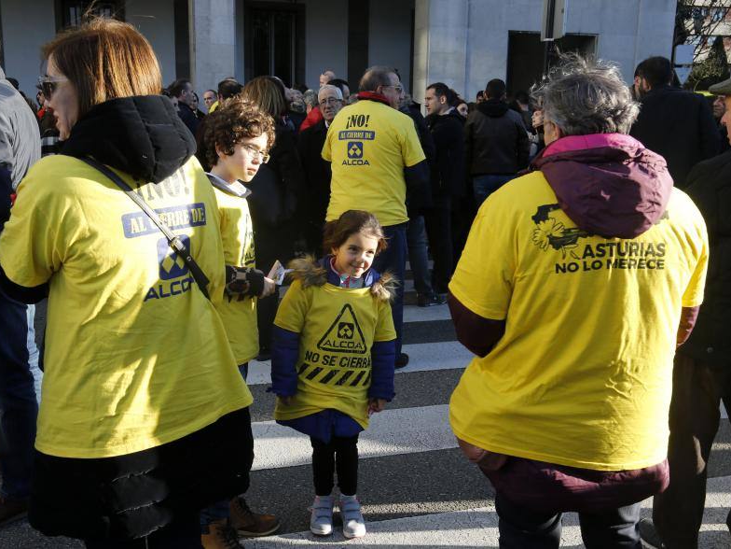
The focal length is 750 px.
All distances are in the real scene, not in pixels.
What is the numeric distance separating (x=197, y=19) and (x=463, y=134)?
8767 millimetres

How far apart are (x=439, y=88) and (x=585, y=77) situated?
5.60 meters

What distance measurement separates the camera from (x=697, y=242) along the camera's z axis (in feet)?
7.06

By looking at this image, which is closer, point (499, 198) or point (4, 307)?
point (499, 198)

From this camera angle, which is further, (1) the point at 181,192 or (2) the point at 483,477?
(2) the point at 483,477

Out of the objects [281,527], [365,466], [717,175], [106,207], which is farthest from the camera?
[365,466]

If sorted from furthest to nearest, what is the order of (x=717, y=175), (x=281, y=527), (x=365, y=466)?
(x=365, y=466)
(x=281, y=527)
(x=717, y=175)

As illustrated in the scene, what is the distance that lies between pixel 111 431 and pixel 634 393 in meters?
1.44

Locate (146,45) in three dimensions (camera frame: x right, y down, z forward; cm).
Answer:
(-61, -64, 208)

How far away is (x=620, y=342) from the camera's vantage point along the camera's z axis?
2067mm

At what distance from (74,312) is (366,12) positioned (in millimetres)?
17915

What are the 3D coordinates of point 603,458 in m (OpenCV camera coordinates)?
(0.67, 0.51, 2.10)

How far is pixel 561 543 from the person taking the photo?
3267 millimetres

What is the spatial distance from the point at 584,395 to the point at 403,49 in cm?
1806

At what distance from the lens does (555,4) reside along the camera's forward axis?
7702 mm

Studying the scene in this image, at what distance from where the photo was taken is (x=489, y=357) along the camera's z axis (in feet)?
7.32

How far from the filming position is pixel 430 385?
5.27 m

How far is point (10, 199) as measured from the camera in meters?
3.17

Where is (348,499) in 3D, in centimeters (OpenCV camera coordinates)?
(-8, 99, 331)

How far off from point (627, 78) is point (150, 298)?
1706 cm

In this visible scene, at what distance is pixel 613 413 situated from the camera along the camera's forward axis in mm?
2100

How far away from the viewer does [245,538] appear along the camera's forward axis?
3.27m

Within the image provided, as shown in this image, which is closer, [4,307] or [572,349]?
[572,349]
